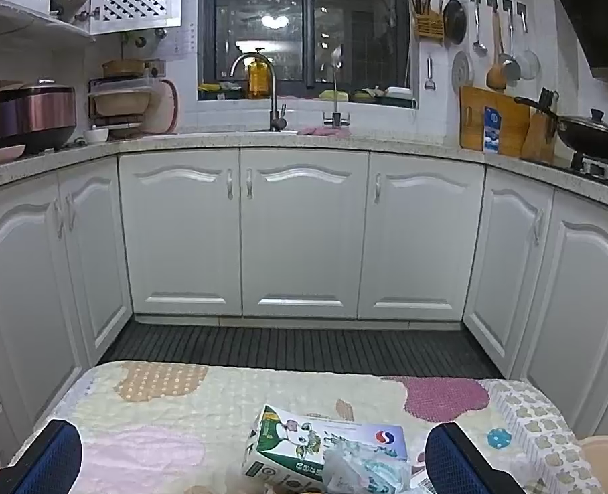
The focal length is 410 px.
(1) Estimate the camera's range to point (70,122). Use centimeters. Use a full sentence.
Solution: The z-distance from the camera to point (70,122) is 112.6 cm.
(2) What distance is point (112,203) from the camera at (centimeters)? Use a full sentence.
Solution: Measured from the camera, point (112,203) is 137.3 cm away.
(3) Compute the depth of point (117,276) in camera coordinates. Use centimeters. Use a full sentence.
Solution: Point (117,276) appears at a camera distance of 142.4 cm.
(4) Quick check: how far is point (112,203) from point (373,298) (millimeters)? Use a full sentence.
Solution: Point (112,203) and point (373,298) sit about 1059 mm from each other.
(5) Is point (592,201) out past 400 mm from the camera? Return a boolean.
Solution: true
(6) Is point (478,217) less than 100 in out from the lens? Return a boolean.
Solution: true
